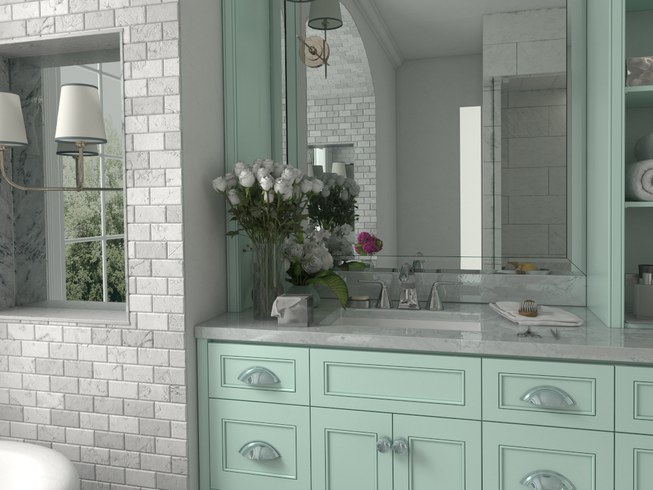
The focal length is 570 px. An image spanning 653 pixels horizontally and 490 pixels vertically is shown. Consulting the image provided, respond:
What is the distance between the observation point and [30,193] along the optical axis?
2.46 m

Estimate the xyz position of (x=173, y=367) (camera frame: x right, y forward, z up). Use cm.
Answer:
(-57, 210, -54)

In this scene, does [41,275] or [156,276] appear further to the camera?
[41,275]

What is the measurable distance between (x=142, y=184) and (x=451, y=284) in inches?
52.2

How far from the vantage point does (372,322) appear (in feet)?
8.10

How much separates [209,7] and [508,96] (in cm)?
134

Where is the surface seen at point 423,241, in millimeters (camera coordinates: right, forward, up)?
(450, 2634, -94)

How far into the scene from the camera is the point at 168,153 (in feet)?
6.81

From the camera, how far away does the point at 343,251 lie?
2.73 m

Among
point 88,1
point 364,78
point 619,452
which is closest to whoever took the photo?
point 619,452

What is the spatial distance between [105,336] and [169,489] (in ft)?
2.04

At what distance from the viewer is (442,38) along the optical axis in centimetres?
258

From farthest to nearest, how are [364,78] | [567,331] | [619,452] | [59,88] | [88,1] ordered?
1. [364,78]
2. [59,88]
3. [88,1]
4. [567,331]
5. [619,452]

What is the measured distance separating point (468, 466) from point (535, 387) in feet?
1.16

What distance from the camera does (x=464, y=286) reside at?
2577 millimetres

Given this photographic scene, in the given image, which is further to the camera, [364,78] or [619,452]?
[364,78]

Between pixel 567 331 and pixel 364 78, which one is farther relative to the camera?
pixel 364 78

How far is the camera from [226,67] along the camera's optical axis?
2.39 m

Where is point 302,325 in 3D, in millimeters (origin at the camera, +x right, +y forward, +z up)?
(-89, 2108, -390)

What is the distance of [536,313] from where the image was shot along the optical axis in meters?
2.12

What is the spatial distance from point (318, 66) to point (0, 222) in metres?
1.58

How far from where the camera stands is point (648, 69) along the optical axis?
2.03 meters

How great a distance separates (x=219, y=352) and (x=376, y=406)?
2.02 feet
